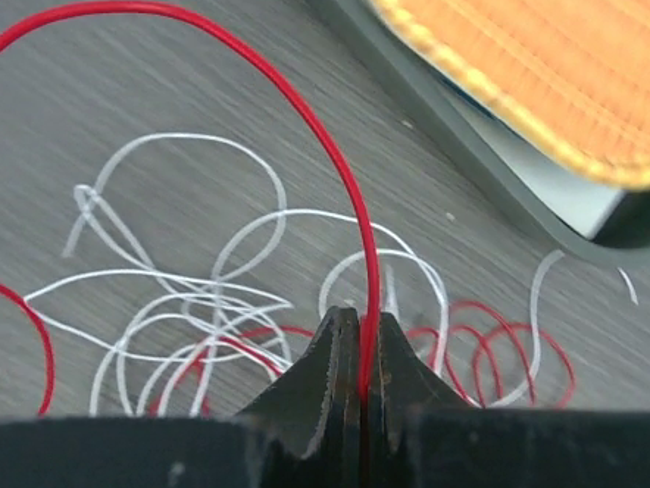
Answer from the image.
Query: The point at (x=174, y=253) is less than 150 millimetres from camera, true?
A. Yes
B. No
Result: B. No
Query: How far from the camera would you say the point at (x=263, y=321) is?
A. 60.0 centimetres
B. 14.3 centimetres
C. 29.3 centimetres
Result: C. 29.3 centimetres
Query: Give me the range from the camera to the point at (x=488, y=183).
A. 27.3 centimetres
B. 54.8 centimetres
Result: A. 27.3 centimetres
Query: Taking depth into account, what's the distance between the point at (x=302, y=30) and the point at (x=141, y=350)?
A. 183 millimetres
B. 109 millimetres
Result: A. 183 millimetres
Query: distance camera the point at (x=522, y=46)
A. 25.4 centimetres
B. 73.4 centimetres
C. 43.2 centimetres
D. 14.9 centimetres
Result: A. 25.4 centimetres
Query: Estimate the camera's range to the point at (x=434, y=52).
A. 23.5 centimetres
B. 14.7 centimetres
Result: A. 23.5 centimetres
